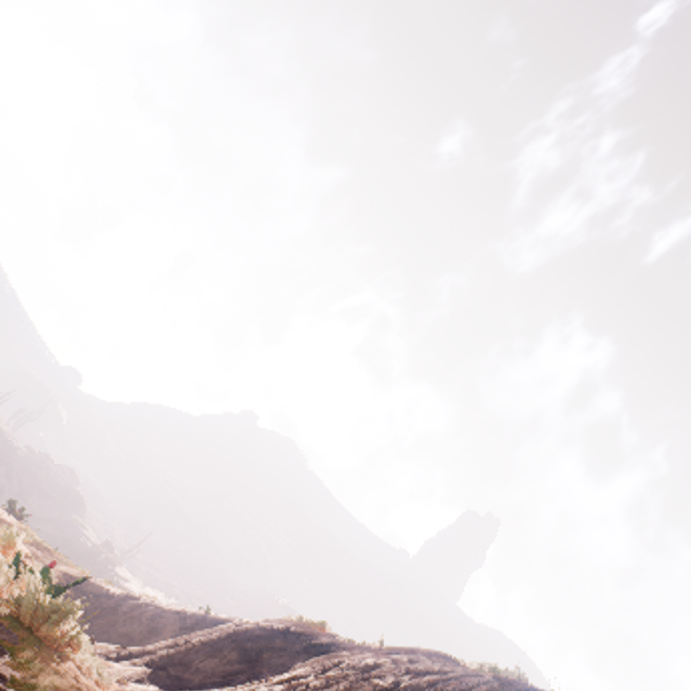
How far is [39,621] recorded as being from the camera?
4.68 metres

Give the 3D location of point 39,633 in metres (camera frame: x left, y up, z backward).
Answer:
(1.92, -1.81, -4.61)

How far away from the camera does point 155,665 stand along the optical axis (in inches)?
439

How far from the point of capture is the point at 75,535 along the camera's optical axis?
76.9 metres

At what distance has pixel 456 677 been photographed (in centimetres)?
667

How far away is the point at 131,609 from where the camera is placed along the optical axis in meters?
21.2

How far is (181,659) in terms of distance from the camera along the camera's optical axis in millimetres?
11302

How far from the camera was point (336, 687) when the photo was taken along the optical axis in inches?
267

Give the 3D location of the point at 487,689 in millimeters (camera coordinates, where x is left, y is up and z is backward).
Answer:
(-1409, -3204, -6356)

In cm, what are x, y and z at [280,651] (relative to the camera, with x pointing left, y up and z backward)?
(94, -494, -1136)

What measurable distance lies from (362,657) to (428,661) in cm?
75

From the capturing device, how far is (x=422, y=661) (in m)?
7.55

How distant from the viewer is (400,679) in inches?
264
